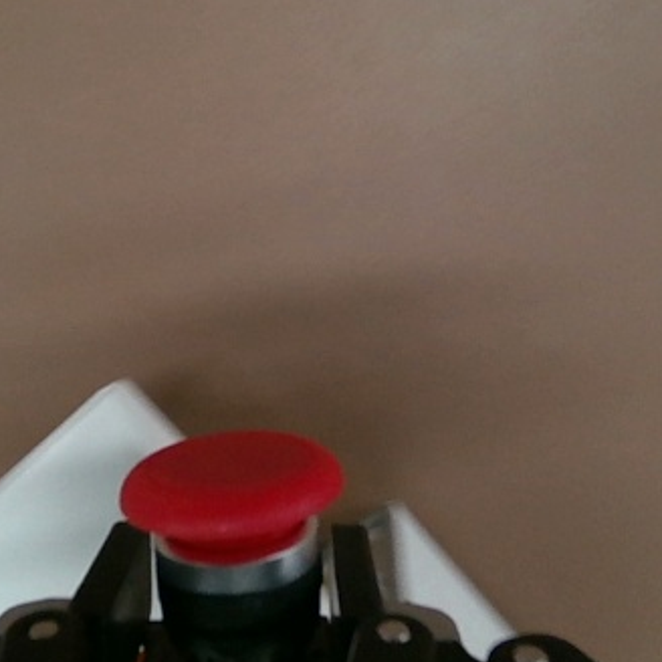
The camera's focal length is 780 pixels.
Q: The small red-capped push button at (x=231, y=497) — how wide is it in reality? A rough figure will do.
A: It's about 4cm across.
